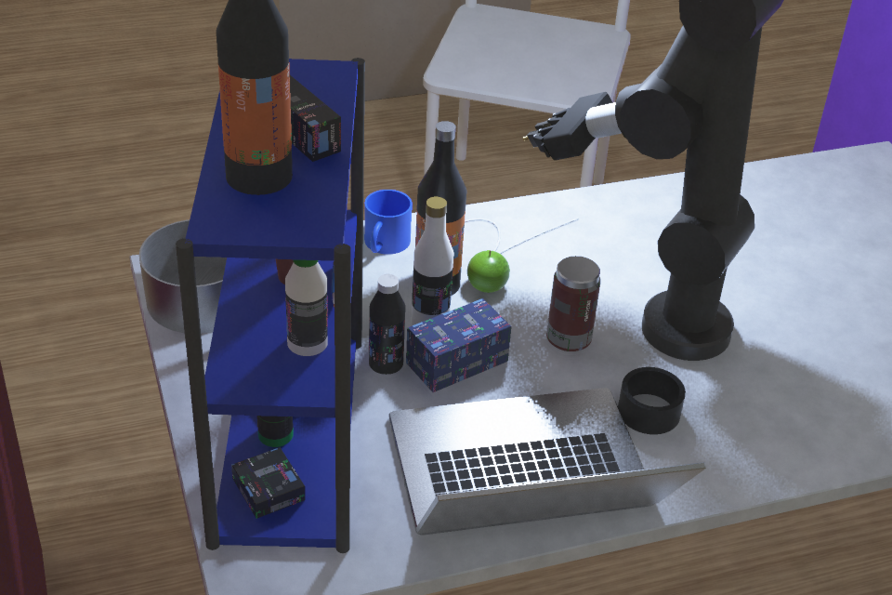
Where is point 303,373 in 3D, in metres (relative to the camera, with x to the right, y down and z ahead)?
(-0.174, 0.092, 1.656)

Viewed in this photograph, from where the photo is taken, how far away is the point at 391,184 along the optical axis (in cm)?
359.8

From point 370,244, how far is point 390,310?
0.322 metres

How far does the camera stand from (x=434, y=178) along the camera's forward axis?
205.2 cm

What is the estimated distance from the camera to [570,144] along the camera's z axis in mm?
1974

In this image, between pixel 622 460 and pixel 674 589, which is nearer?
pixel 622 460

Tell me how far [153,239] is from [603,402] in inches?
29.22

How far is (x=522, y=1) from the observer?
3.859 m

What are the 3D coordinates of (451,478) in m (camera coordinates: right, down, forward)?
(0.007, 0.248, 1.863)

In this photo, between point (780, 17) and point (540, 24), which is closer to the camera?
point (540, 24)

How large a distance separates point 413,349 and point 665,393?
0.381 m

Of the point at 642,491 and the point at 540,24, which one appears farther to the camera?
the point at 540,24

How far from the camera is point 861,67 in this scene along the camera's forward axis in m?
2.984

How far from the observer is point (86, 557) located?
2.599 meters

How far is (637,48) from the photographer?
4.224 m

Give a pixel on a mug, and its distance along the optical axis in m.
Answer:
[387, 221], 2.217 m

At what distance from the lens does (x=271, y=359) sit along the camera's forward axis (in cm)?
167.3

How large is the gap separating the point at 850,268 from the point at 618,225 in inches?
15.62
